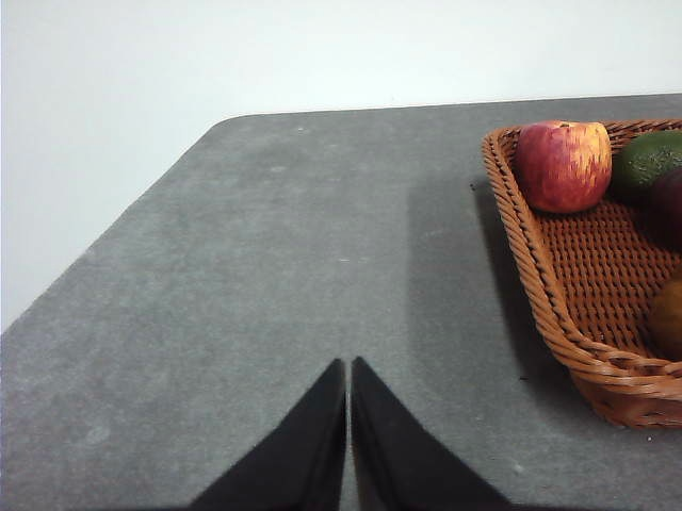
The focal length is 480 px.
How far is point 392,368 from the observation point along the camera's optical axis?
278 millimetres

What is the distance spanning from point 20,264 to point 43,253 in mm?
50

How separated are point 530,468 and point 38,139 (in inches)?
32.62

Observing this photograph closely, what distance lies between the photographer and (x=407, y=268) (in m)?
0.361

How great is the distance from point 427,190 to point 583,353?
292 millimetres

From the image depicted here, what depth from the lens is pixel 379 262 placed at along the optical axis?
1.217ft

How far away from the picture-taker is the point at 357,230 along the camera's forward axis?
1.360ft

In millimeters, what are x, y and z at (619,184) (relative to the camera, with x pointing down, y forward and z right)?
(-56, 382, 212)

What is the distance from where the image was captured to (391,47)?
26.21 inches

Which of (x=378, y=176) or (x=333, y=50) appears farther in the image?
(x=333, y=50)

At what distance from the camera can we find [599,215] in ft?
1.248

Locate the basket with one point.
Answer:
[554,310]

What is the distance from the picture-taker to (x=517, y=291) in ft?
1.077

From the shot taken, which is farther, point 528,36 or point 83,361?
point 528,36

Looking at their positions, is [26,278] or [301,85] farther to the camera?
[26,278]

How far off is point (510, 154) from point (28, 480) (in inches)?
15.02

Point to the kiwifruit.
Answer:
(669, 316)

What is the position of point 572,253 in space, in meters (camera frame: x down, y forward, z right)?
(-0.002, 0.341, 0.157)

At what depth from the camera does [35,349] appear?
31.5 cm
